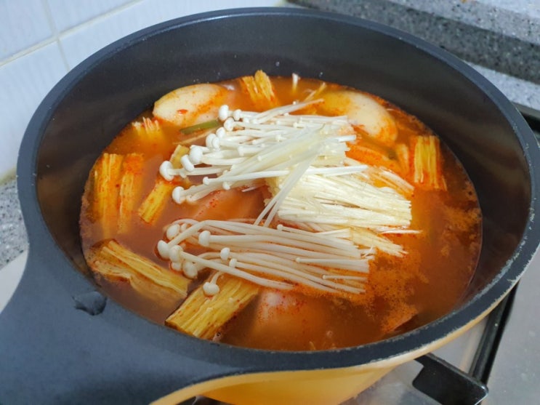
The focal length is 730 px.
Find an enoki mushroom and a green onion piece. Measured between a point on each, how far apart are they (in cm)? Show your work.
Enoki mushroom: at (268, 255), depth ≈ 37.6 cm
Green onion piece: at (200, 126), depth ≈ 44.4 cm
Gap in the image plane ≈ 8.5 cm
Depth gap = 44.4 − 37.6 = 6.8 cm
Distance = √(gap in the image plane² + depth gap²) = √(8.5² + 6.8²) = 10.9 cm
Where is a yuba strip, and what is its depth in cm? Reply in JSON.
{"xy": [137, 272], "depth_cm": 36.5}
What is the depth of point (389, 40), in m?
0.423
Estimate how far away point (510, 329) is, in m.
0.396
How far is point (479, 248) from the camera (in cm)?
39.6
